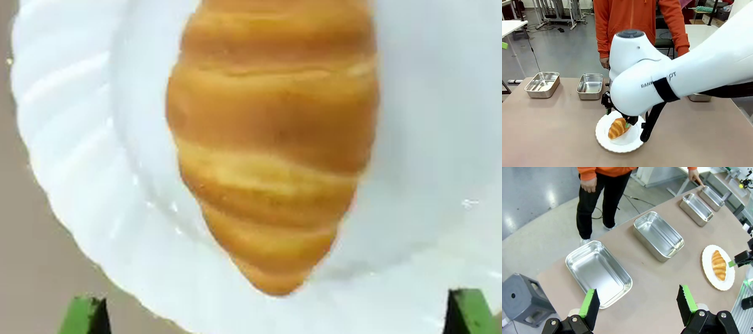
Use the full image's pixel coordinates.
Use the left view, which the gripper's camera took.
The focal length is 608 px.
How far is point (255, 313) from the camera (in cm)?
24.5
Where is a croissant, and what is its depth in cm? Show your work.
Location: (273, 79)
Opposite edges: (180, 49), (376, 111)
Size in pixels = √((376 − 180)² + (111 − 49)²) = 206 px
Real size ≈ 6.2 cm
Depth = focal length × real size / size in pixels = 608 × 6.2 / 206 = 18.3 cm
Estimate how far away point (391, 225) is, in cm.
22.5
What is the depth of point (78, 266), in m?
0.266
